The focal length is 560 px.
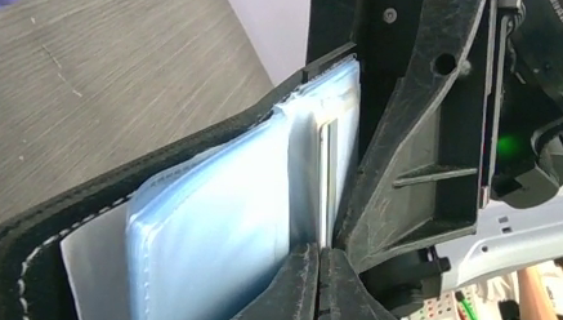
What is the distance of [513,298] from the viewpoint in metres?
1.509

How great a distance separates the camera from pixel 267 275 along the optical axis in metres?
0.132

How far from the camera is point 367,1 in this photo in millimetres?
215

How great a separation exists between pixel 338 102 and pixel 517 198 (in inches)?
8.44

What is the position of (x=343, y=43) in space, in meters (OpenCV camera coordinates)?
(0.024, -0.043, 0.209)

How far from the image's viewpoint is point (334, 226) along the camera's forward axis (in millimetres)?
160

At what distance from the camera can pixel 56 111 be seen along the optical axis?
0.357m

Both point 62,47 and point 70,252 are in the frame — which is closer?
point 70,252

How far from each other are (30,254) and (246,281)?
0.151 feet

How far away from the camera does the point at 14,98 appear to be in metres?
0.329

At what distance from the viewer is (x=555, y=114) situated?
1.006 ft

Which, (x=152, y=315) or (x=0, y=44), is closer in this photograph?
(x=152, y=315)

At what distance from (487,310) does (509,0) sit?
1.418 meters

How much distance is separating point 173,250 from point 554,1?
23.9 centimetres

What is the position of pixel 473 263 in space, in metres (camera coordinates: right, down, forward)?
(0.172, 0.093, 0.482)

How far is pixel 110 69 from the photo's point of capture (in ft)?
1.404

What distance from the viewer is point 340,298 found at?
9.9 centimetres

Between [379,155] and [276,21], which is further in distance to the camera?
[276,21]

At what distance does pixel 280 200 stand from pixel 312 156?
0.019 m

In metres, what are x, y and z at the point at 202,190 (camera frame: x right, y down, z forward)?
(-0.014, 0.006, 0.106)

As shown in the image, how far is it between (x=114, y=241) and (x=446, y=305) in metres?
0.905

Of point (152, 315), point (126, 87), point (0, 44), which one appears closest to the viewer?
point (152, 315)

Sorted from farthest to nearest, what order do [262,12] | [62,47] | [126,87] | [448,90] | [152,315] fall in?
[262,12]
[126,87]
[62,47]
[448,90]
[152,315]
